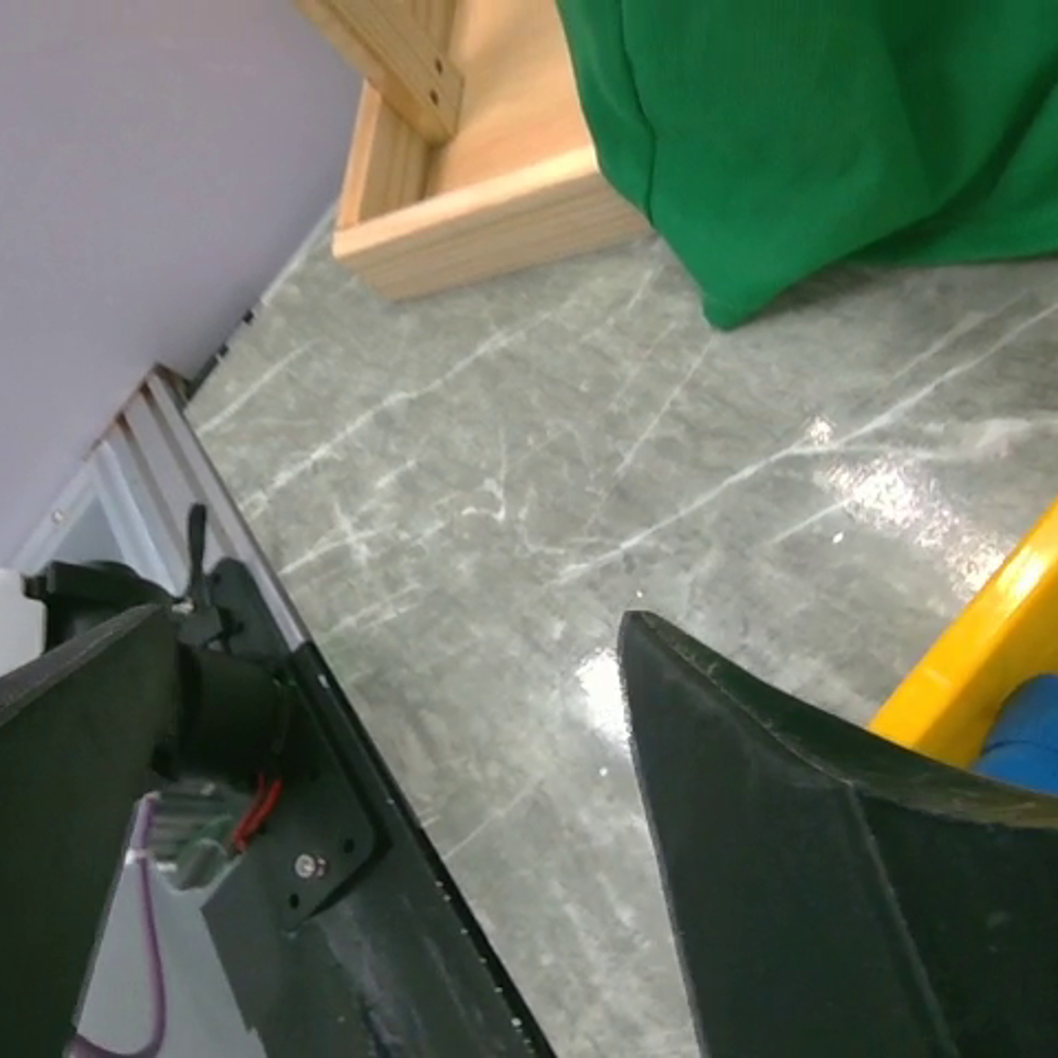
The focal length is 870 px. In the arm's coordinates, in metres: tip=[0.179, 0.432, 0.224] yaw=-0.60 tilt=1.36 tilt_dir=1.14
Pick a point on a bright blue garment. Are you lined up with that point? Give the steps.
Bright blue garment: pixel (1048, 743)
Going straight down, the gripper lands at: (780, 774)
Gap right in the image: about 0.080 m
Gap up in the image: about -0.004 m
Image right, in the arm's axes = (cos(yaw), sin(yaw)) = (cos(-0.60), sin(-0.60)) = (0.825, -0.565)
Image up, in the arm's axes = (-sin(yaw), cos(yaw)) = (0.565, 0.825)
Move = gap right * image right + gap up * image up = 0.080 * (0.825, -0.565) + (-0.004) * (0.565, 0.825) = (0.064, -0.048) m
Target = tip + move = (0.179, 0.432) + (0.064, -0.048) = (0.243, 0.384) m
Length of the move = sqrt(0.064^2 + (-0.048)^2) = 0.080 m
Lined up (within 0.02 m)? 0.080 >= 0.02, so no
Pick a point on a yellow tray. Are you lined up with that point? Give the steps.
Yellow tray: pixel (1037, 618)
Going straight down, the gripper lands at: (780, 774)
Gap right in the image: about 0.087 m
Gap up in the image: about 0.025 m
Image right, in the arm's axes = (cos(yaw), sin(yaw)) = (cos(-0.60), sin(-0.60)) = (0.825, -0.565)
Image up, in the arm's axes = (-sin(yaw), cos(yaw)) = (0.565, 0.825)
Move = gap right * image right + gap up * image up = 0.087 * (0.825, -0.565) + 0.025 * (0.565, 0.825) = (0.086, -0.029) m
Target = tip + move = (0.179, 0.432) + (0.086, -0.029) = (0.265, 0.403) m
Length of the move = sqrt(0.086^2 + (-0.029)^2) = 0.091 m
Lined up (within 0.02 m)? 0.091 >= 0.02, so no
